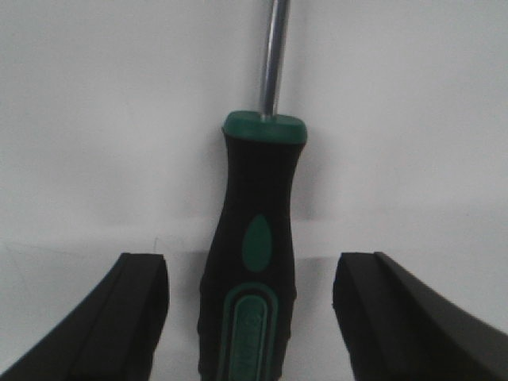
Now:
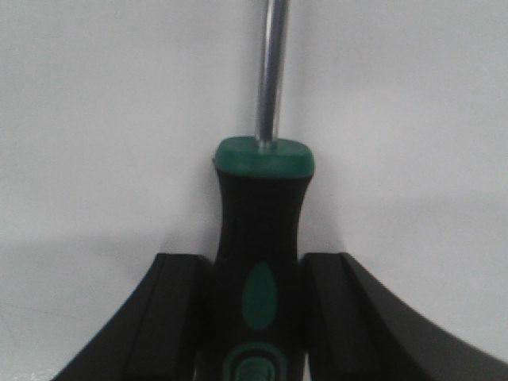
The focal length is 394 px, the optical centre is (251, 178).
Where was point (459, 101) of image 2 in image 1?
[408, 64]
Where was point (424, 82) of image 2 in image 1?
[378, 48]
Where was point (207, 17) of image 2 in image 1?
out of view
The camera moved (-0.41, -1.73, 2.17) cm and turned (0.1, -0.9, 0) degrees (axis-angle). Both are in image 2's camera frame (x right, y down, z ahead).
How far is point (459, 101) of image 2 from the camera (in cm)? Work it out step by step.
Match in image 1: (408, 64)
Lens distortion: small
Corrected for the turn = (408, 64) rotated by (-0.1, 0.9, 0) degrees = (415, 64)
Disparity in x = 415 - 459 = -44 px
Pixels from centre = 415 - 251 = 164 px
Depth = (focal length * move right - pixels from centre * move ahead) / disparity = (394 * (-0.41) - 164 * 2.17) / (-44) = (-161.54 - 355.88) / (-44) = -517.42 / (-44) = 11.8 cm
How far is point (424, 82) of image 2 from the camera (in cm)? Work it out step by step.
Match in image 1: (378, 48)
Lens distortion: small
Corrected for the turn = (378, 48) rotated by (-0.1, 0.9, 0) degrees = (385, 48)
Disparity in x = 385 - 424 = -39 px
Pixels from centre = 385 - 251 = 134 px
Depth = (focal length * move right - pixels from centre * move ahead) / disparity = (394 * (-0.41) - 134 * 2.17) / (-39) = (-161.54 - 290.78) / (-39) = -452.32 / (-39) = 11.6 cm
